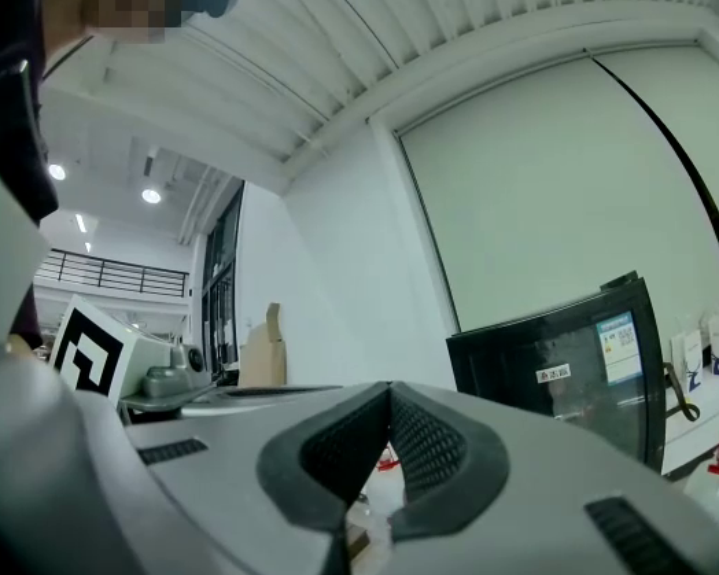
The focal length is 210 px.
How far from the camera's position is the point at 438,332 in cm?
88.6

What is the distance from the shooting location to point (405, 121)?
1339 mm

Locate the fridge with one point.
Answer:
(572, 362)

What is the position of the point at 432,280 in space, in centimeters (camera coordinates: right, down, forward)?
(35.4, -3.2, 96.2)

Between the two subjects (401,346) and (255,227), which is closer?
(401,346)

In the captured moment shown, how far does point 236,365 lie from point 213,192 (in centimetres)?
468.7

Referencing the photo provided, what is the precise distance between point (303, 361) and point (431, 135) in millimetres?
1905

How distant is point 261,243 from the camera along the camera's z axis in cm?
222.4

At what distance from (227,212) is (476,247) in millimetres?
5778

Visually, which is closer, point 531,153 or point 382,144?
point 531,153

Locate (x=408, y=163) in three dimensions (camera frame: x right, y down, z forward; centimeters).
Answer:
(33.4, -89.5, 132.9)

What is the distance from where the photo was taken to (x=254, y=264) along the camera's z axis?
89.46 inches

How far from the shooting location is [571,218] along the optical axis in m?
0.69

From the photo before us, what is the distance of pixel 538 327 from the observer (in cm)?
31.1

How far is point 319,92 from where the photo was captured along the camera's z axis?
130.5 cm

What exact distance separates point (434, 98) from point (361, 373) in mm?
1976

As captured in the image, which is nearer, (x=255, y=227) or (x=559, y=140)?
(x=559, y=140)

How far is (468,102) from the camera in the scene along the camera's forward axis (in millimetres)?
1065
